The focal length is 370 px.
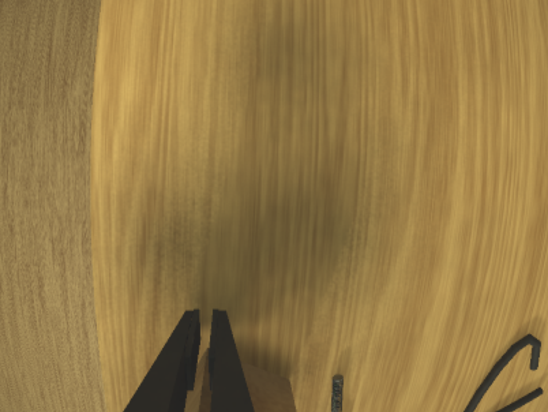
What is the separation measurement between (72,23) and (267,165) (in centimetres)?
107.1

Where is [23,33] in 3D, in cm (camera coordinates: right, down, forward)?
(-75.0, -51.9, 86.2)

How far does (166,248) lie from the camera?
13.4 centimetres

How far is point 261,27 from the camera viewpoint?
124 millimetres

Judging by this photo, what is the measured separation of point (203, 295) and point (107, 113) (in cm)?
7.8

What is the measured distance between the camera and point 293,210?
5.38 inches

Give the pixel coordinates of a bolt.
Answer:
(336, 408)

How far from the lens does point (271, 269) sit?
0.458ft

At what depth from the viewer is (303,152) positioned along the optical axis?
13.4 cm

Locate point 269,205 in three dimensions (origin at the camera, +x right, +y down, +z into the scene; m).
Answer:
(-0.002, 0.000, 0.135)

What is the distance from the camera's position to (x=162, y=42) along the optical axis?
12.2 centimetres

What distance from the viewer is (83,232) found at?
0.985 metres

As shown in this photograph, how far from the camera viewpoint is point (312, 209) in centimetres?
13.7
